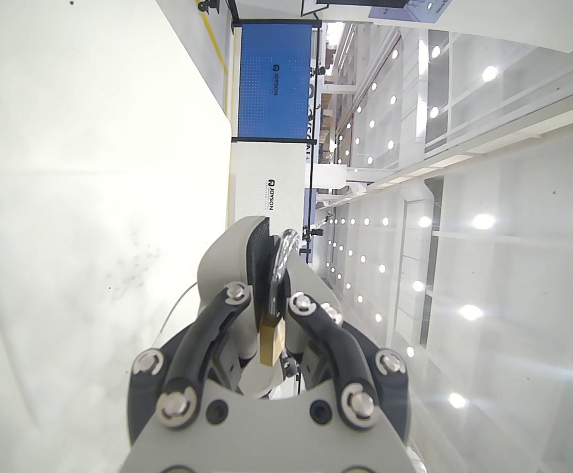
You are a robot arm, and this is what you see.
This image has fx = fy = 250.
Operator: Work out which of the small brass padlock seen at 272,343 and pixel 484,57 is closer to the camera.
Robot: The small brass padlock seen at 272,343
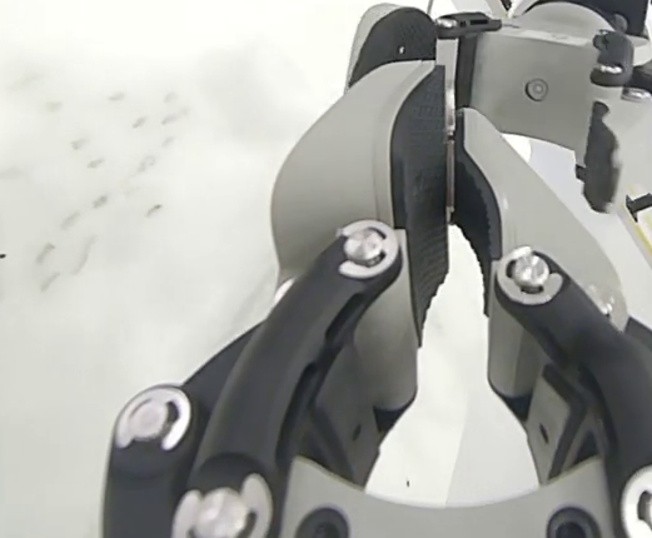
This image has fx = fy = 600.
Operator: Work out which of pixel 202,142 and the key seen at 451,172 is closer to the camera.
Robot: The key seen at 451,172
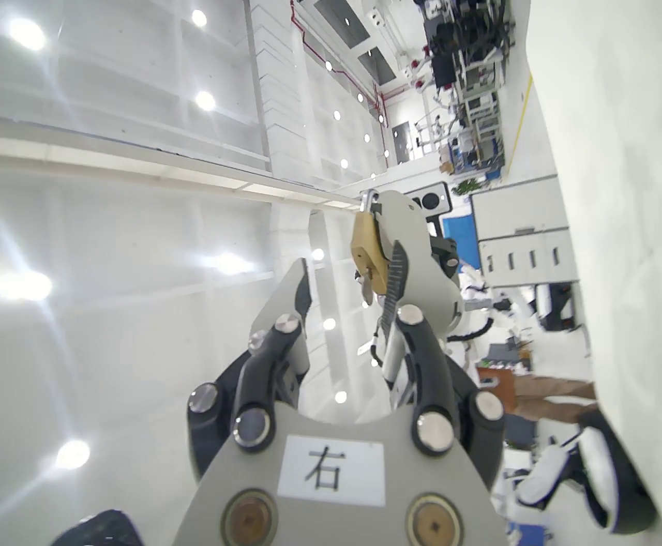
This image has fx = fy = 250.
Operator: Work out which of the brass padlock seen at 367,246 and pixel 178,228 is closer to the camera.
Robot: The brass padlock seen at 367,246
